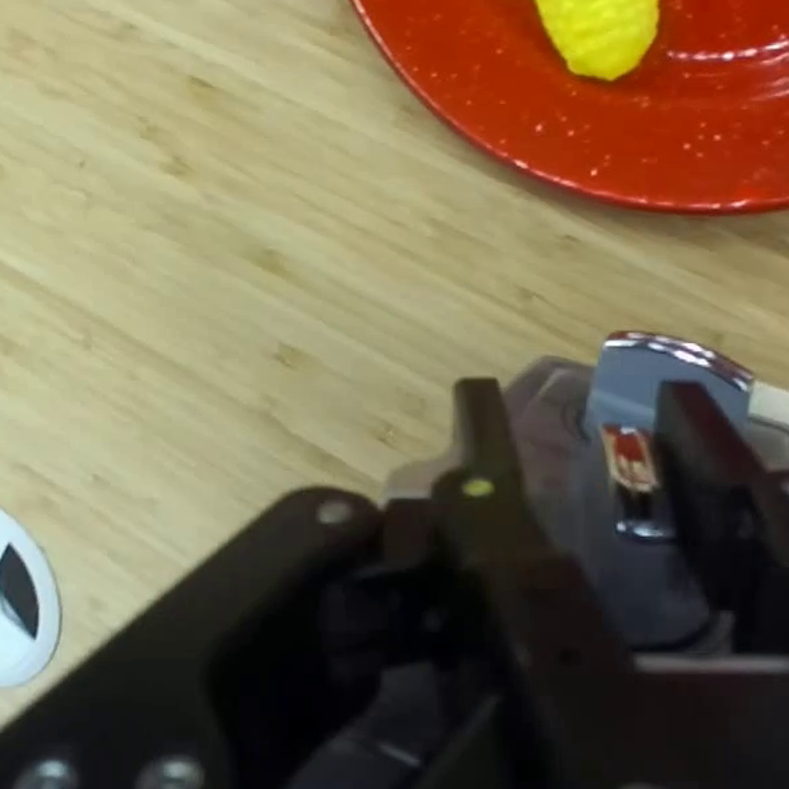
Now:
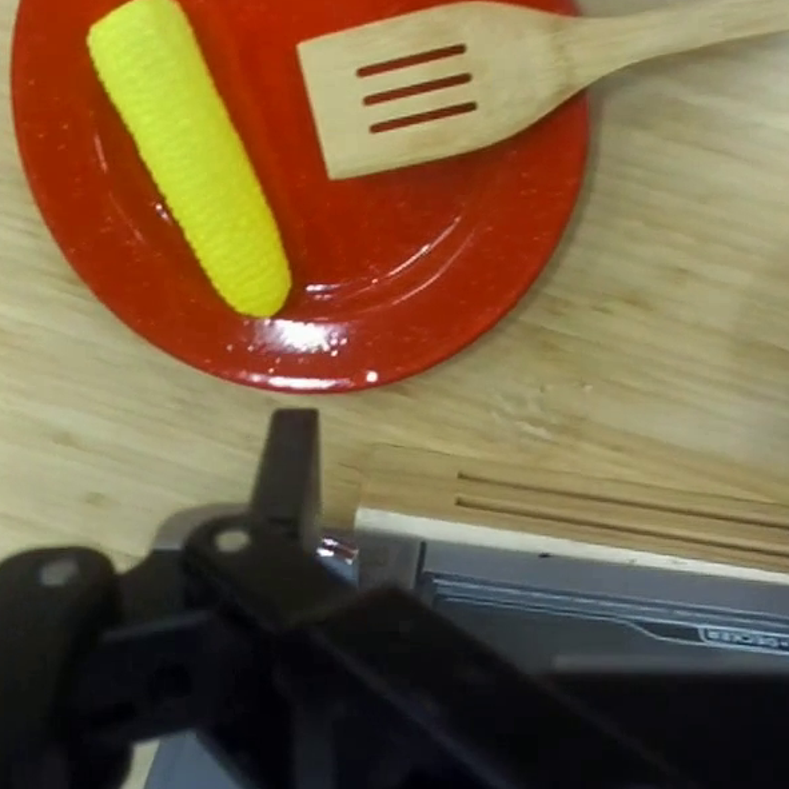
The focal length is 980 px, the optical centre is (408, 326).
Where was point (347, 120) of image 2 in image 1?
out of view
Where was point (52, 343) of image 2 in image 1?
[284, 117]
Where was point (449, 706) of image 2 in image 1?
on the gripper
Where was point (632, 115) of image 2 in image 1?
out of view
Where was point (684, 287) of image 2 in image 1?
out of view
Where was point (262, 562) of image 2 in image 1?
on the gripper
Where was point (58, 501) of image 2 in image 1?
[238, 351]
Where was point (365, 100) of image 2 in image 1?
out of view
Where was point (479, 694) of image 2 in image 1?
on the gripper
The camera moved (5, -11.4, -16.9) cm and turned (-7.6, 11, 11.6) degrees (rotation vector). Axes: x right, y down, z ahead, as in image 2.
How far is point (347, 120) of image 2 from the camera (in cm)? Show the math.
Match in image 1: out of view, so can't triangulate
Estimated depth ≈ 40.6 cm
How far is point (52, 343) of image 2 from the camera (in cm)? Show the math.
Match in image 1: (284, 117)
Lens distortion: small
Without the rotation = (284, 117) rotated by (7.6, -11, -11.6) degrees = (20, 15)
Parallax in y = 15 − 343 = -328 px
Pixels from centre = 15 − 326 = -311 px
Depth = (focal length × move down − pixels from centre × move ahead) / parallax = (980 × (-11.4) − (-311) × (-16.9)) / (-328) = (-11172 − 5255.9) / (-328) = -16427.9 / (-328) = 50.1 cm
